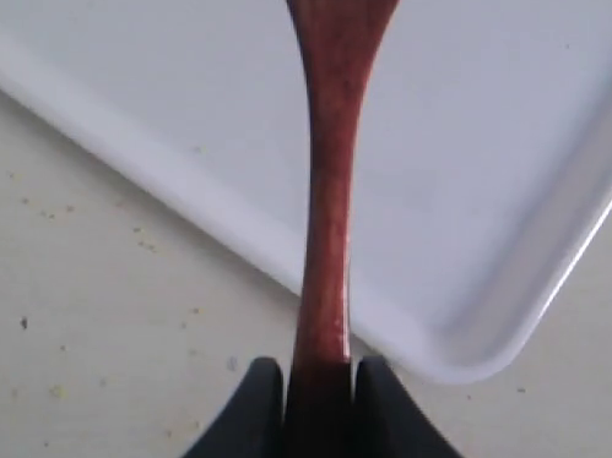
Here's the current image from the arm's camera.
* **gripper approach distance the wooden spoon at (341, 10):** 1 centimeter
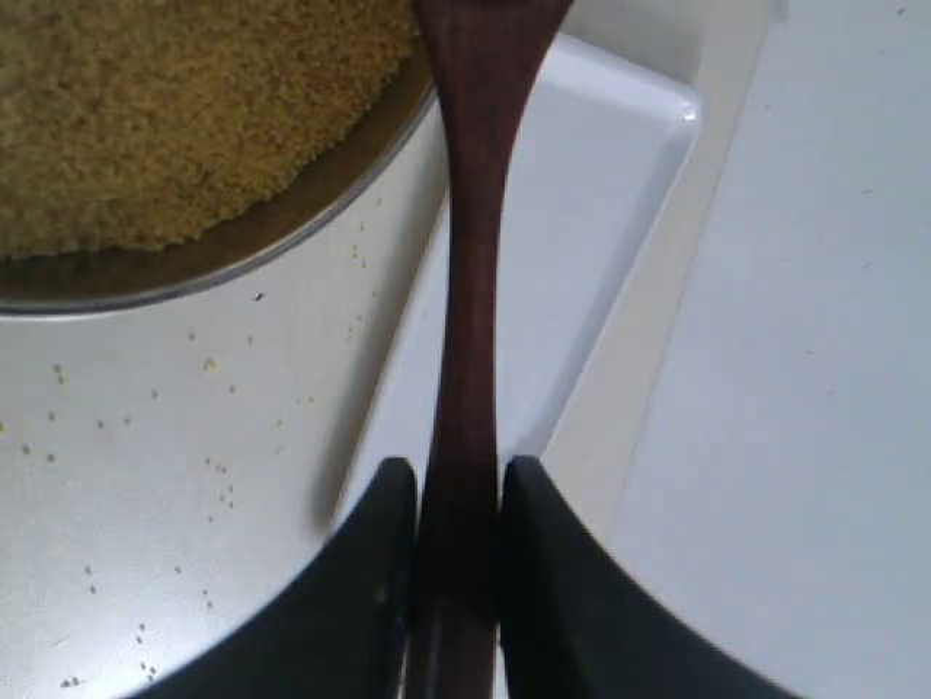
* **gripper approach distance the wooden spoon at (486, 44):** 1 centimeter
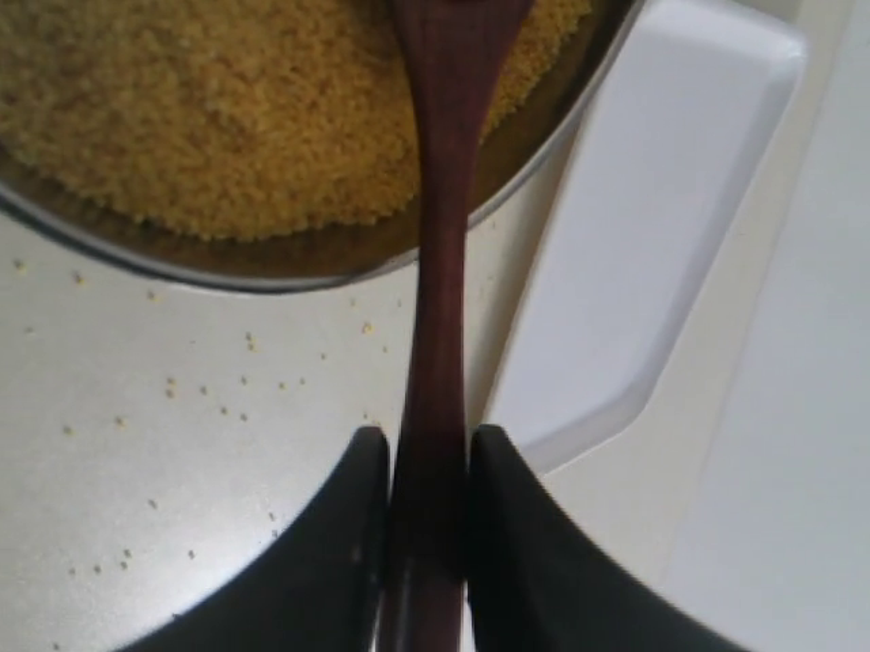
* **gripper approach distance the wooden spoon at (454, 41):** 1 centimeter
